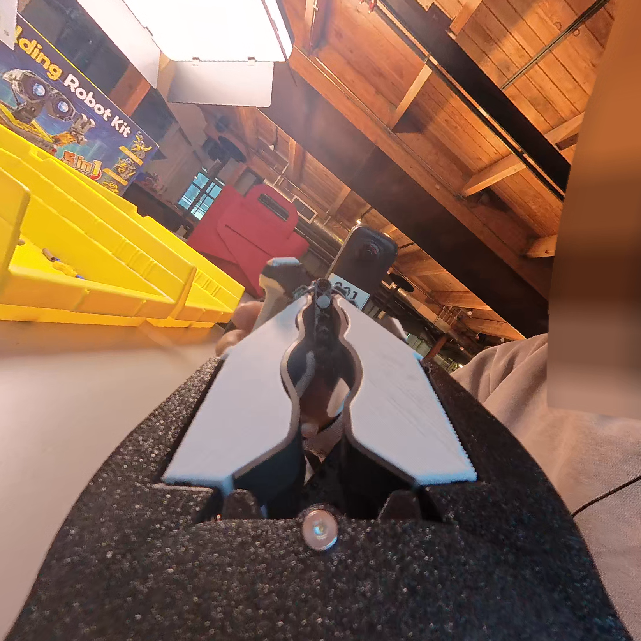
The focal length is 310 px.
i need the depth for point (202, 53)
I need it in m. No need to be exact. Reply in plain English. It's roughly 0.6m from the lens.
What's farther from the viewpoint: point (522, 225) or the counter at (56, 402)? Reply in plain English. Point (522, 225) is further away.
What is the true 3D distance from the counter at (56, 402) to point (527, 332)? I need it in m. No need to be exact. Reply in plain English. Straight line: 5.3m.
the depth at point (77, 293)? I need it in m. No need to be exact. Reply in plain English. Point (77, 293) sits about 0.3m away.
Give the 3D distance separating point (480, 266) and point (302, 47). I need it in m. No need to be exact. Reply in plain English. About 3.4m apart.
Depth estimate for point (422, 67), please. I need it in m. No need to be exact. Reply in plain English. 2.8m.
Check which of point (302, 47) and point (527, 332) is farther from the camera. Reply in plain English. Point (527, 332) is the farther one.
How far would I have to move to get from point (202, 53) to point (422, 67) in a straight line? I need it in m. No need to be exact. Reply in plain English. Roughly 3.1m in a straight line.
